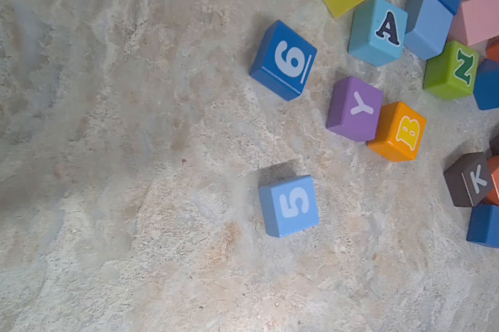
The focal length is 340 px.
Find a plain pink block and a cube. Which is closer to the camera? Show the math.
Plain pink block: at (485, 18), depth ~ 25.3 cm
Cube: at (290, 210), depth ~ 20.2 cm
Comparison: 20.2 < 25.3
Answer: cube
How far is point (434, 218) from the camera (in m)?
0.271
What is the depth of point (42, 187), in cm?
16.5
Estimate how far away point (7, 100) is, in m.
0.158
